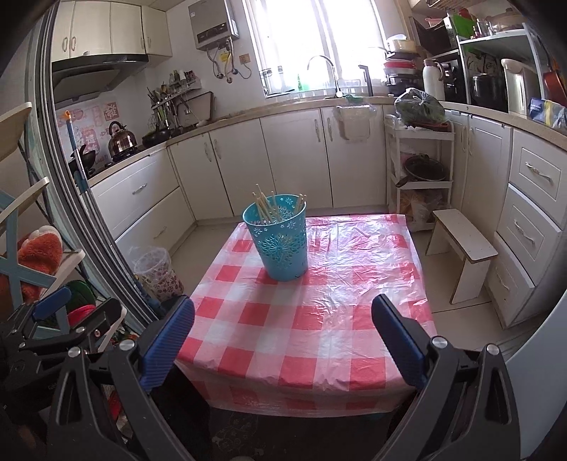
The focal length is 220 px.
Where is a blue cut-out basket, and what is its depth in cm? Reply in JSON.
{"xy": [280, 244], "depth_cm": 41.7}
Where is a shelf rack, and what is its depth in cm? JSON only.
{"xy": [394, 133], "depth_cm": 89.5}
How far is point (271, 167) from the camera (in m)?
1.370
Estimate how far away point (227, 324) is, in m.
0.404
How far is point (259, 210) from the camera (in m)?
0.479
